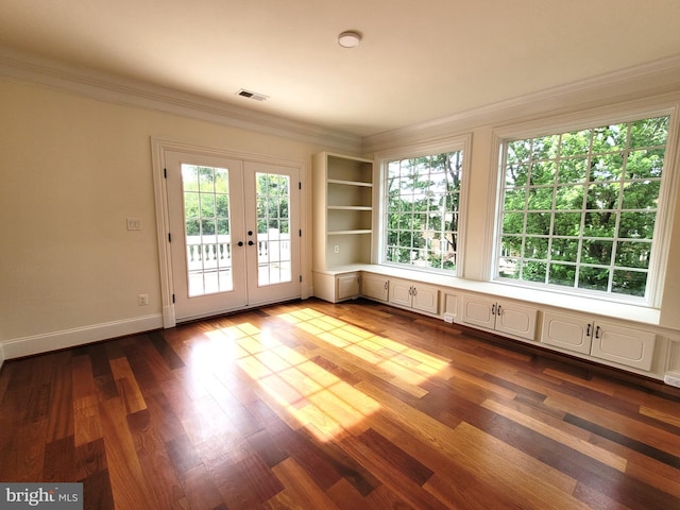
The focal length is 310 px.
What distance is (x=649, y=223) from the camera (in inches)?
112

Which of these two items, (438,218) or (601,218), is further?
(438,218)

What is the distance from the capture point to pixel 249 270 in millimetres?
4215

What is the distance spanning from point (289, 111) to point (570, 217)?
3500 millimetres

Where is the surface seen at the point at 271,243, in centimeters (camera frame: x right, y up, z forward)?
(-99, 16, 440)

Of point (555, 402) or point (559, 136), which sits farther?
point (559, 136)

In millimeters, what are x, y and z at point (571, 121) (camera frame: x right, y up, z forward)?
(2377, 1371, 3143)

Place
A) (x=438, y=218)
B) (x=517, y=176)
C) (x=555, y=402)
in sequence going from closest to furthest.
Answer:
(x=555, y=402)
(x=517, y=176)
(x=438, y=218)

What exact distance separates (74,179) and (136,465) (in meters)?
2.67

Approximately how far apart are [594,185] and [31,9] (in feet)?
15.9

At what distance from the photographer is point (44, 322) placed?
288cm

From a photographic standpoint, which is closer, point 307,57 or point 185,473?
point 185,473

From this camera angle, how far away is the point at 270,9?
198cm

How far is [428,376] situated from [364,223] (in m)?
3.31

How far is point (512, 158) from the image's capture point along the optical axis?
12.0 ft

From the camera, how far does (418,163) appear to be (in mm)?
4707

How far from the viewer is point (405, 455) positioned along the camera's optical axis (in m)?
1.71

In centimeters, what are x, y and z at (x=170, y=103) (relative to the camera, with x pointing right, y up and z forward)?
(-187, 167, 337)

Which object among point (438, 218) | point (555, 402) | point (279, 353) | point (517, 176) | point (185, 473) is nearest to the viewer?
point (185, 473)

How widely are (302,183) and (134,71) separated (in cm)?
231

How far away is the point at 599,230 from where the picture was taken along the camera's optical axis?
3123 millimetres

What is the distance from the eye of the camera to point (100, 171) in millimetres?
3031

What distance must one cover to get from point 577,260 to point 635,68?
1786mm
